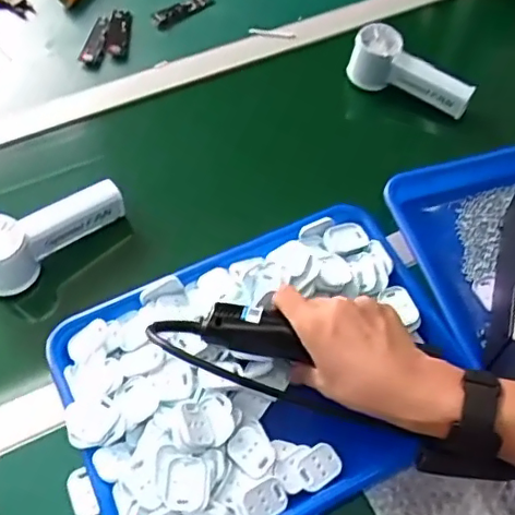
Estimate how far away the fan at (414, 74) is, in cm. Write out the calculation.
Endpoints: (352, 49), (475, 89)
True size ≈ 16.0 cm
Size in the image = √((475 − 352)² + (89 − 49)²) = 129 px
Focal length ≈ 620 px
Distance = focal length × true size ÷ size in the image = 620 × 16.0 ÷ 129 = 76.9 cm
